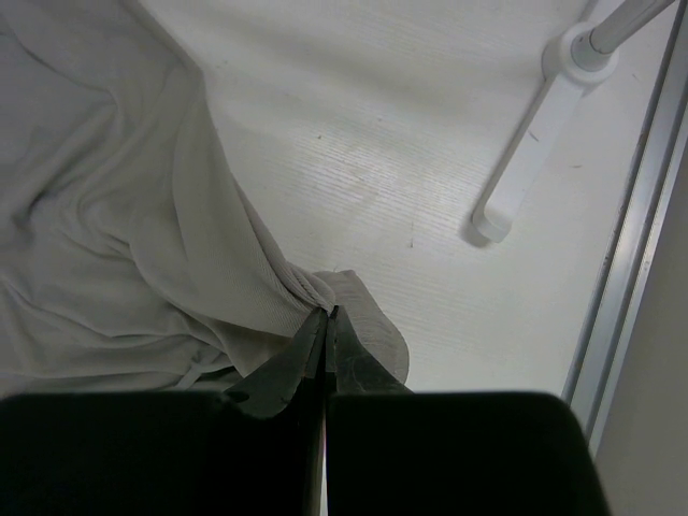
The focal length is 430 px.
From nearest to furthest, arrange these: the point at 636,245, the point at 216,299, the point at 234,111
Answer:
the point at 216,299
the point at 234,111
the point at 636,245

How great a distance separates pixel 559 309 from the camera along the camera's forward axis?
0.390 metres

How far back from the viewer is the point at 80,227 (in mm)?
335

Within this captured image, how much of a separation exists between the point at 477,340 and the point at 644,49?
12.53 inches

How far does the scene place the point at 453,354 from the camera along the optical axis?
0.380 metres

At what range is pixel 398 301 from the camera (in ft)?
1.230

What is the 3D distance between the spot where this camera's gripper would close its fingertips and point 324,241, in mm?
223

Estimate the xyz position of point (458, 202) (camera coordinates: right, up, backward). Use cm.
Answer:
(10.1, 5.2, -38.0)

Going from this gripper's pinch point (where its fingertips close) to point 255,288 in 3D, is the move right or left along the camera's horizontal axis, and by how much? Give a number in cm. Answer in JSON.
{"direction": "left", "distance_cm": 5.9}

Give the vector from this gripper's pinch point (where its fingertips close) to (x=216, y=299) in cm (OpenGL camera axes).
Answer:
(-9.1, -0.9, -16.7)

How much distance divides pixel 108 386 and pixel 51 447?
1.200 feet

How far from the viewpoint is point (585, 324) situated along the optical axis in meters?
0.394

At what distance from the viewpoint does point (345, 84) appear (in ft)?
1.215

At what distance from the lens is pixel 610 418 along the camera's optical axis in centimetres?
40.3

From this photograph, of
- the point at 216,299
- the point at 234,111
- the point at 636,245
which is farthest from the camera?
the point at 636,245

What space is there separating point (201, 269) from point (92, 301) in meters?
0.102

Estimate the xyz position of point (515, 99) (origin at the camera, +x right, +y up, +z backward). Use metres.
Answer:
(0.155, 0.148, -0.386)

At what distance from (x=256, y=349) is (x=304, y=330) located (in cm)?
22.0

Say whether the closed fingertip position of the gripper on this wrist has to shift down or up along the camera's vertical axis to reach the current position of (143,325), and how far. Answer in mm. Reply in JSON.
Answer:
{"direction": "down", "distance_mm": 32}

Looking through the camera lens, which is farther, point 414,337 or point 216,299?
point 414,337

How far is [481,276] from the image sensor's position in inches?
15.06

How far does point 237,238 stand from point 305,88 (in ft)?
0.496

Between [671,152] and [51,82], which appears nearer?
[51,82]

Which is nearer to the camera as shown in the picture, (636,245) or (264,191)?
(264,191)

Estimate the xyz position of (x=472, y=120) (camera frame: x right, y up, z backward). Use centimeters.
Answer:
(11.4, 12.6, -38.2)

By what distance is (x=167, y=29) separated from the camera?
35.6 centimetres

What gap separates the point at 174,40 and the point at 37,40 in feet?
0.346
